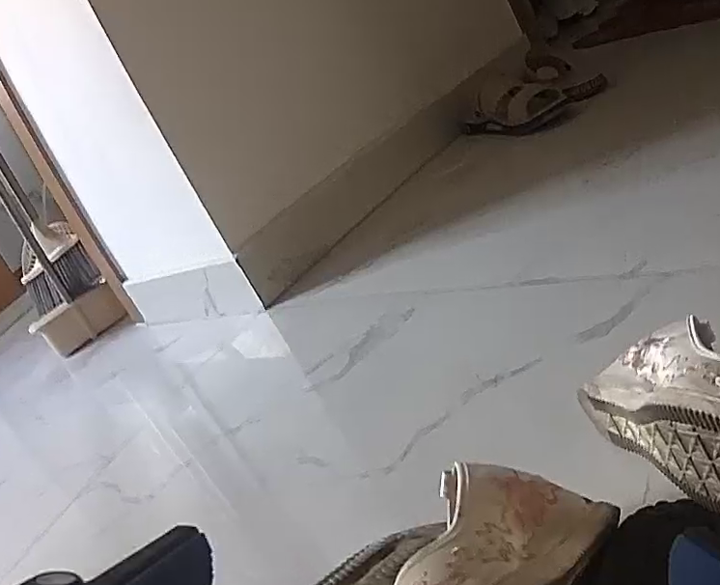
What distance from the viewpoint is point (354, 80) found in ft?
4.10

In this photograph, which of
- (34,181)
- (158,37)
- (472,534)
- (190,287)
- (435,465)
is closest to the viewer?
(472,534)

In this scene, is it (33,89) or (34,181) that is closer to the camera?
(33,89)

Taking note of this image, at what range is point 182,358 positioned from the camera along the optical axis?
107.5 centimetres

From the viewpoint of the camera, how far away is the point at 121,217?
1.18 m

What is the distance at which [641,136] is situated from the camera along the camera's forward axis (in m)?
0.98

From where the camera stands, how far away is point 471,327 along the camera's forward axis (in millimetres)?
731

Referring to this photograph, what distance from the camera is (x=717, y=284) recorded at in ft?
1.92

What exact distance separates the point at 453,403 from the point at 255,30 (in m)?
0.75

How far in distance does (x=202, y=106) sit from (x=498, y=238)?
1.571 feet

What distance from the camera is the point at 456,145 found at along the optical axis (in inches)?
53.44

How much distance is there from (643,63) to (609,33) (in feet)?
1.37

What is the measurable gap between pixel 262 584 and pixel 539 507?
0.27m

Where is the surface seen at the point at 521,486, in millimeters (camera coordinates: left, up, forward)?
(-90, -108, 387)

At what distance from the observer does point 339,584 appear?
1.376 ft

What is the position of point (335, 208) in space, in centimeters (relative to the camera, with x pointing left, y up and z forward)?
(4.1, 13.9, 118.2)

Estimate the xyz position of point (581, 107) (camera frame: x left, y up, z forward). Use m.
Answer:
(-0.388, 0.338, 1.225)

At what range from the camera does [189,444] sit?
2.675 ft

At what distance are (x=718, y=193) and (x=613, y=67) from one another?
2.520 feet

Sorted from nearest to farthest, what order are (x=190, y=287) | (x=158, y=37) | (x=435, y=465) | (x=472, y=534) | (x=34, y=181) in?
(x=472, y=534)
(x=435, y=465)
(x=158, y=37)
(x=190, y=287)
(x=34, y=181)

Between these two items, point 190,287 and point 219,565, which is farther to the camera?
point 190,287

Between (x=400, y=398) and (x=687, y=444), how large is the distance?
0.36 m
